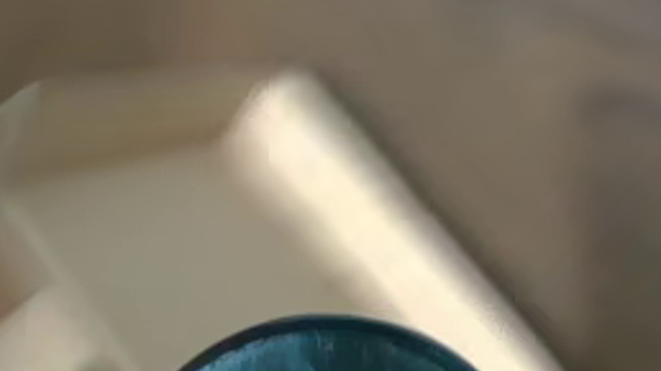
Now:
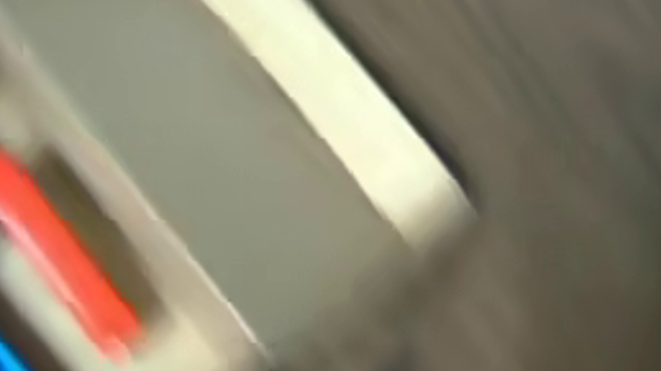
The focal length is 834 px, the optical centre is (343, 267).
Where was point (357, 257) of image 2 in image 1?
out of view
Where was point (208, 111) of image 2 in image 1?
hidden
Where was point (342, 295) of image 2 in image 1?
out of view
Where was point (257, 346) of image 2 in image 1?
out of view
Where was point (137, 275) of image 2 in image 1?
out of view
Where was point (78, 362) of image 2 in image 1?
out of view
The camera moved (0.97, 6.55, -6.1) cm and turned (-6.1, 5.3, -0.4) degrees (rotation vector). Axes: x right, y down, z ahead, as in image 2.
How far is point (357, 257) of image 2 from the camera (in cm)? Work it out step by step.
Match in image 1: out of view, so can't triangulate
Estimated depth ~ 37.8 cm
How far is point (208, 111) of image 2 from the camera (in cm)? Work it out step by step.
Match in image 1: hidden, so can't triangulate
Estimated depth ~ 36.7 cm
